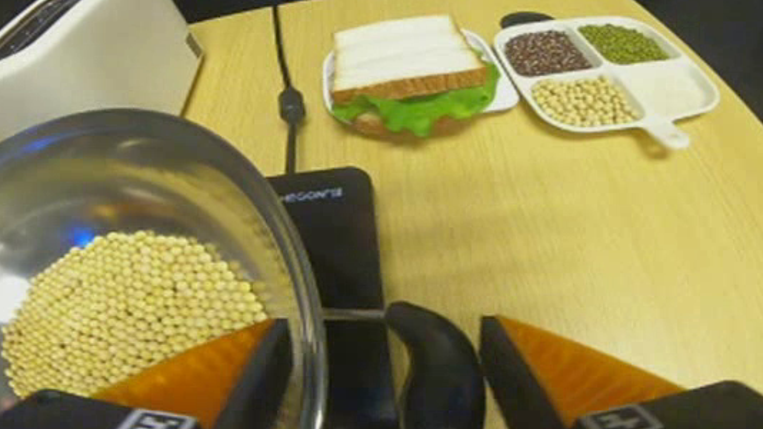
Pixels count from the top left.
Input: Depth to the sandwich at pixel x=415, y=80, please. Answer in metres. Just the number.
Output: 0.265
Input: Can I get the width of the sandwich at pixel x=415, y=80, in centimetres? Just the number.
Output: 10.9
